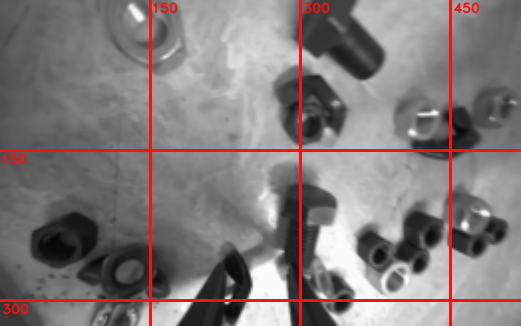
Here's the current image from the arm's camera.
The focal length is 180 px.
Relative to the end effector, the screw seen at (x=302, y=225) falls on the right.
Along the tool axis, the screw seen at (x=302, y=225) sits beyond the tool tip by 0.7 centimeters.
